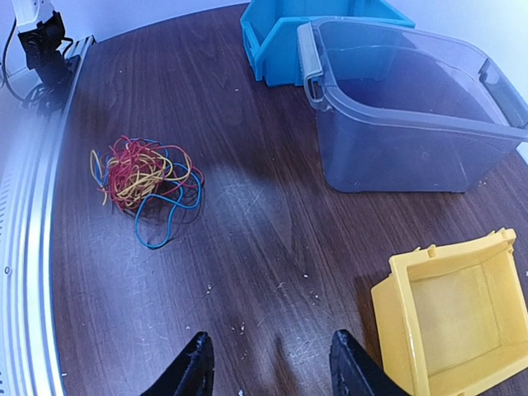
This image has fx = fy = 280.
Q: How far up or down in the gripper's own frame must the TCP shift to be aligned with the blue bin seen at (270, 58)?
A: In the gripper's frame, the vertical correction needed to align with the blue bin seen at (270, 58) is 4.7 inches up.
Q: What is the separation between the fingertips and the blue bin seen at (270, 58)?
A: 13.7 inches from the fingertips.
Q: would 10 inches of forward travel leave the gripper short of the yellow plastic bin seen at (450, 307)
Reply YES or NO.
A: NO
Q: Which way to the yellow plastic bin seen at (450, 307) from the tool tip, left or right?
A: For the yellow plastic bin seen at (450, 307), it's right.
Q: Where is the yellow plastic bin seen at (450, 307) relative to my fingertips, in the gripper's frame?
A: Using the gripper's own axes, the move from the fingertips to the yellow plastic bin seen at (450, 307) is 7.2 inches right, 4.2 inches down and 4.0 inches forward.
